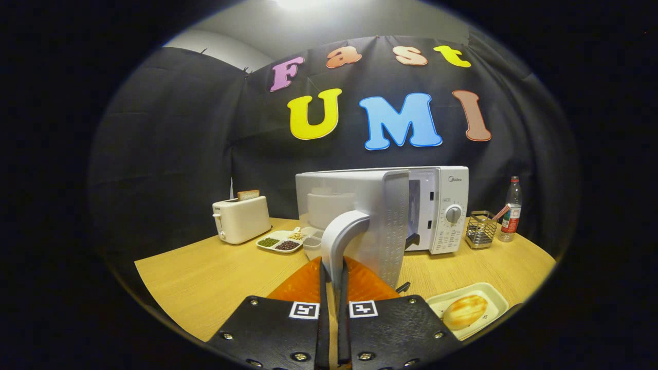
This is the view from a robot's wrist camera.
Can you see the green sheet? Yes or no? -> No.
Where in the image do you see the microwave, and how far from the camera (in cm)? -> (442, 205), 29.7 centimetres
Give a pixel on the tabletop, and its distance along the optical axis in cm. -> (205, 278), 26.5 centimetres
